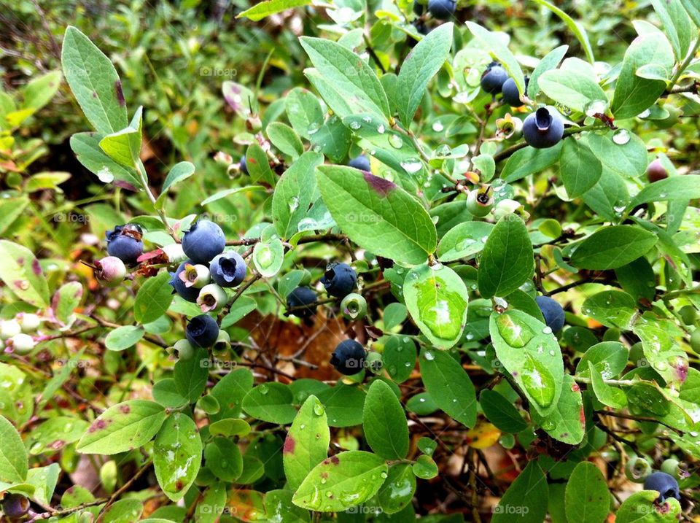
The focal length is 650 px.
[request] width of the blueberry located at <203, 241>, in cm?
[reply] Something like 1.0cm.
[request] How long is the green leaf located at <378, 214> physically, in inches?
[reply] It measures roughly 1.2in.
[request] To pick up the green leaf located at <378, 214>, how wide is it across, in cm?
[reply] Around 1.5cm across.
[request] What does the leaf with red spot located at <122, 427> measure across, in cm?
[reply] roughly 1.2cm
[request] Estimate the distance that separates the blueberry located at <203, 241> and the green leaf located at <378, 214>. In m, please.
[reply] Approximately 0.043m.
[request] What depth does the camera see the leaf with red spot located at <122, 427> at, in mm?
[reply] 165mm from the camera.
